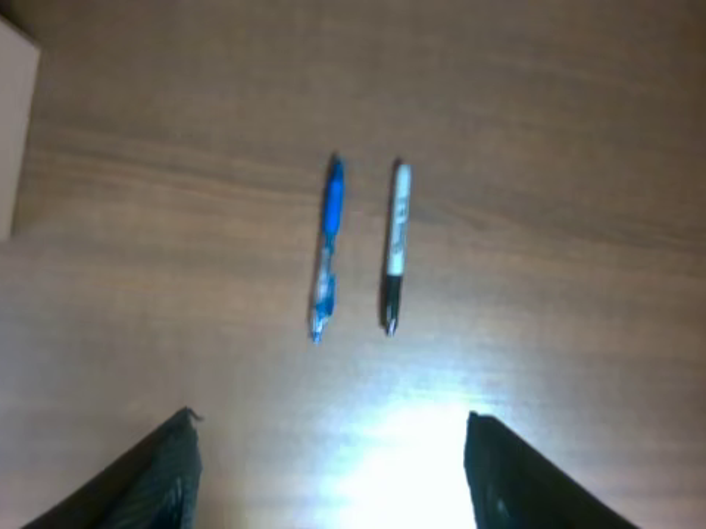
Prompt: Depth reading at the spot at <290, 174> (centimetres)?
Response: approximately 36.3 cm

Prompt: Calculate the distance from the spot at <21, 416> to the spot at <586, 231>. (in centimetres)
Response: approximately 48.3 cm

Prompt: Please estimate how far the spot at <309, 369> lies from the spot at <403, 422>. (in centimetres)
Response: approximately 9.8 cm

